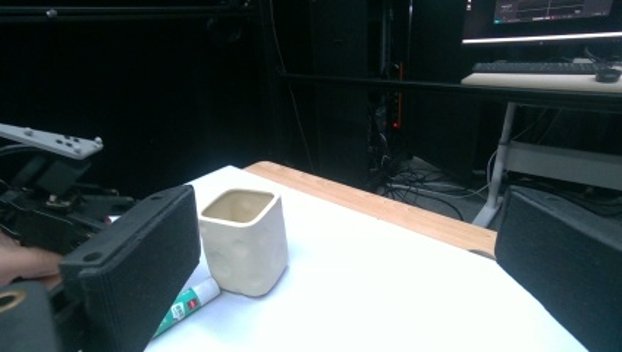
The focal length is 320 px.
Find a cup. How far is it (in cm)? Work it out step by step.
Pixel: (257, 267)
Opposite edges: (237, 190), (250, 295)
Size in pixels = √((250 − 237)² + (295 − 190)²) = 106 px
True size ≈ 12.9 cm
Distance from the camera = focal length × true size / size in pixels = 320 × 12.9 / 106 = 38.9 cm
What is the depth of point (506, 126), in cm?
150.3
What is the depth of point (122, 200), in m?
0.336
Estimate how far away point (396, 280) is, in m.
0.395
